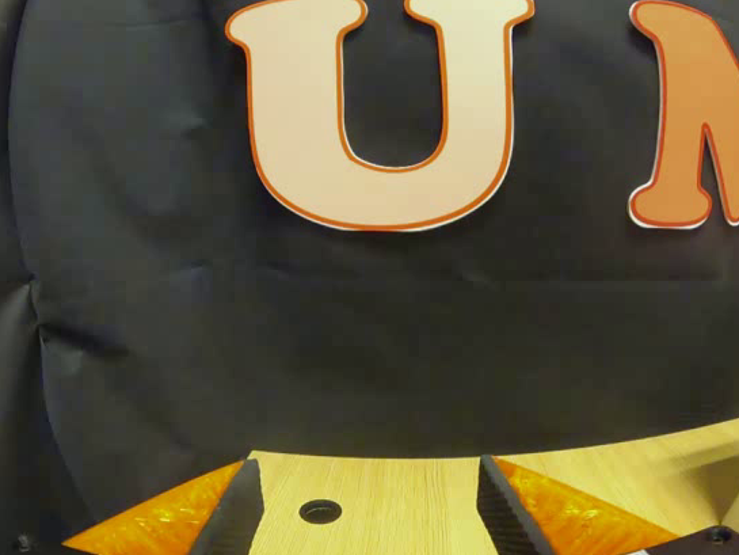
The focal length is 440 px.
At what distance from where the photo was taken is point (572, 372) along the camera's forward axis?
497 mm

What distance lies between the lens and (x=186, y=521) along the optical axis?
0.320 ft

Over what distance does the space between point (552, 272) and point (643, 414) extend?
0.311 meters

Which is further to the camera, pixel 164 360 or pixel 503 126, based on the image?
pixel 164 360

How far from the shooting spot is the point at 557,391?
1.672 feet

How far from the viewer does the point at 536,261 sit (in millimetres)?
450

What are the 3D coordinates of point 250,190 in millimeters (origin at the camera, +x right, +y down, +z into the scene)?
(-134, -111, 468)

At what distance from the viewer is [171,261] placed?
0.465 metres

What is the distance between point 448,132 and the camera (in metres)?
0.413

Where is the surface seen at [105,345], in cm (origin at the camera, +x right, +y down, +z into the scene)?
(-29.6, 8.5, 41.7)

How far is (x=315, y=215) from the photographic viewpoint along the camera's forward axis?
0.460 meters

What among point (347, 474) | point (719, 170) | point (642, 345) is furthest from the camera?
point (347, 474)

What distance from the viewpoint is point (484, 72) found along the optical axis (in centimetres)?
38.5

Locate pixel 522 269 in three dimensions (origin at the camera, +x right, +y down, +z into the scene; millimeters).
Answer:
(168, -10, 456)

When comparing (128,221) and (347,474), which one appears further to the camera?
(347,474)

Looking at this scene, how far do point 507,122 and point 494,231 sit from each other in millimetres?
131

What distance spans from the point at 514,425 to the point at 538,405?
0.048 m

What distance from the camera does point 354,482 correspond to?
0.532 meters

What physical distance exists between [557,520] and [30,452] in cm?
51.6

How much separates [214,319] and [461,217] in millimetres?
323

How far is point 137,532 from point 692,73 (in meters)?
0.600

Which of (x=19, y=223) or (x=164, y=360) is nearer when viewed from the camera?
(x=19, y=223)

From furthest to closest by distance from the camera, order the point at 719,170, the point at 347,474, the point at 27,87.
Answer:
the point at 347,474, the point at 719,170, the point at 27,87
